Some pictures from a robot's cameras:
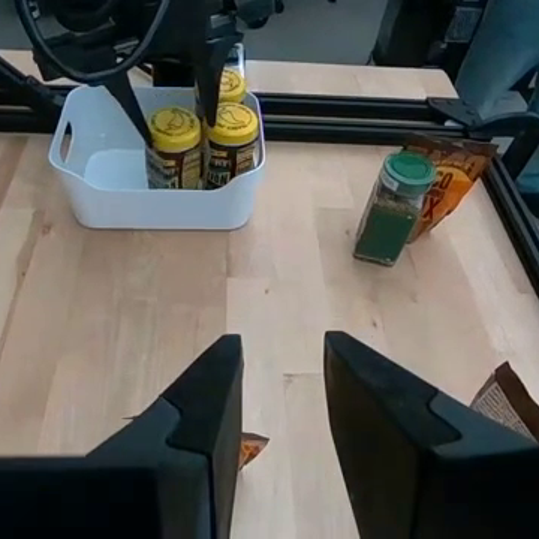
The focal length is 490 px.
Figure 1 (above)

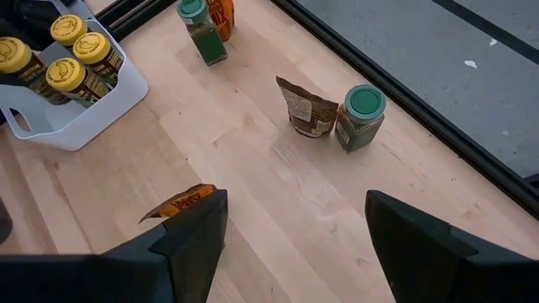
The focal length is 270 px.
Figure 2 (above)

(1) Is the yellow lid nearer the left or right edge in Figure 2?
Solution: left
